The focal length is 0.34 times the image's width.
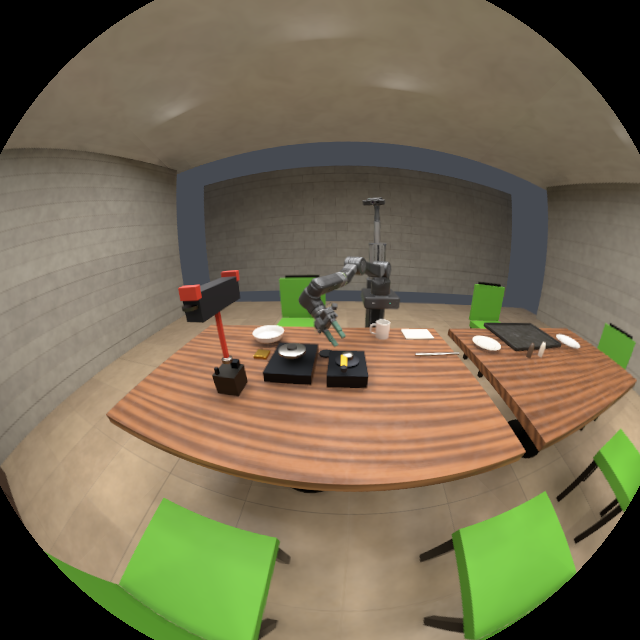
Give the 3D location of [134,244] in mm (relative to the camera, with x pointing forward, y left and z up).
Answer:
(2542, 3106, 1264)

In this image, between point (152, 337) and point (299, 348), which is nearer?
point (299, 348)

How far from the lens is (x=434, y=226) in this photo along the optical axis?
4744 mm

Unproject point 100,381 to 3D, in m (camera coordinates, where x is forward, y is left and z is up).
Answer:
(1.734, 2.908, -0.815)

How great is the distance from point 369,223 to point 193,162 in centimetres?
428.5

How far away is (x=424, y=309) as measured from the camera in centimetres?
407.9

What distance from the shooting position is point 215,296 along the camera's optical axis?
62.8cm

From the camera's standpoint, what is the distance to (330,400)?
2.468 feet

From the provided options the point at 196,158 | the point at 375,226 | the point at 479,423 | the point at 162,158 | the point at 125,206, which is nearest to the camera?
the point at 479,423

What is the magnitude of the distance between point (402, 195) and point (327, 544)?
6126mm

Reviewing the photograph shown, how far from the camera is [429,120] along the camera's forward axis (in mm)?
1832

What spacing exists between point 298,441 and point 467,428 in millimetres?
557

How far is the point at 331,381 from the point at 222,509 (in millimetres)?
1062

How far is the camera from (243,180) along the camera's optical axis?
476.9 centimetres

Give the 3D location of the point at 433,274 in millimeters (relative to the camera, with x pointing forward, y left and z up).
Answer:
(5203, -3049, 1222)

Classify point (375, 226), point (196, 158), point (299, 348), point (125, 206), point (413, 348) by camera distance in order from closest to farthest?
1. point (299, 348)
2. point (413, 348)
3. point (375, 226)
4. point (125, 206)
5. point (196, 158)

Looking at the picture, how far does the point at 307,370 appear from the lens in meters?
0.853

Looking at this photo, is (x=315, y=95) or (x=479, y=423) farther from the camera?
(x=315, y=95)

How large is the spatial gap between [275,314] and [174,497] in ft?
11.137

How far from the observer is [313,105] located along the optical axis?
1.802 metres

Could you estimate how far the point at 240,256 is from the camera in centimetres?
556.0

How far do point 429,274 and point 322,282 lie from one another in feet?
17.508
